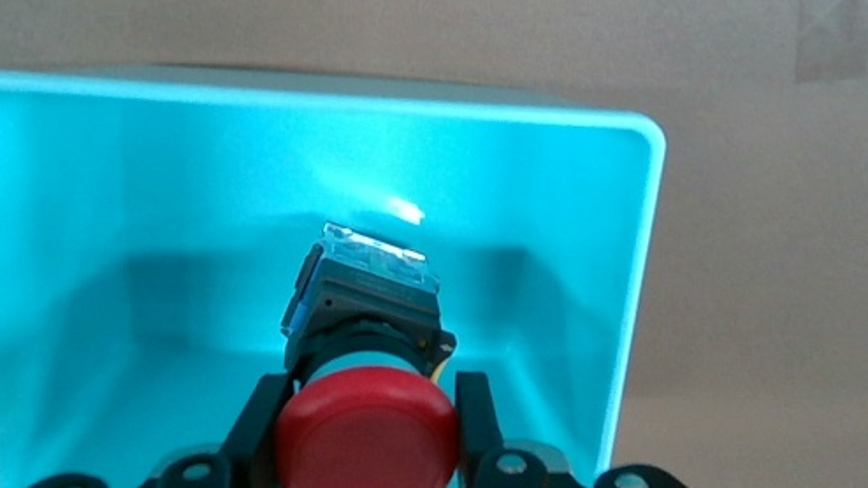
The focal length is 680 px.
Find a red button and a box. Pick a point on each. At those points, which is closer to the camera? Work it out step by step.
Red button: pixel (369, 443), depth: about 12.8 cm
Box: pixel (43, 236), depth: about 15.8 cm
Depths: 12.8 < 15.8
Closer to the camera: red button
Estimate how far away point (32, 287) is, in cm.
15.6
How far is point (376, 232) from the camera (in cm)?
21.4
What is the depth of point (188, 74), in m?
0.18
